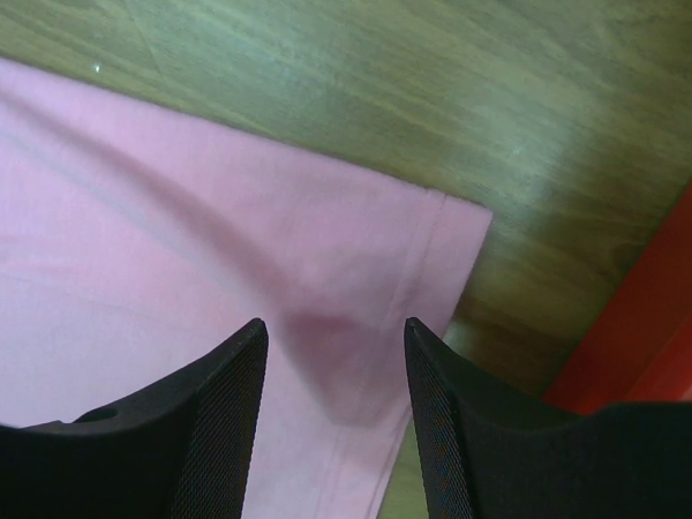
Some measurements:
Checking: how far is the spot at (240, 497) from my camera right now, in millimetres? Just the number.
113
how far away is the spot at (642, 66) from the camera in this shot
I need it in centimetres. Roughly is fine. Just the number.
14
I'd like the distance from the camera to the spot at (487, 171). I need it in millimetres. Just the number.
157
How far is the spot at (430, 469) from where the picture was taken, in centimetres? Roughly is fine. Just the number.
10
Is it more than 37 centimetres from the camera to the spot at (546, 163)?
no
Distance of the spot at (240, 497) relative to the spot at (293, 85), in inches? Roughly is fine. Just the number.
5
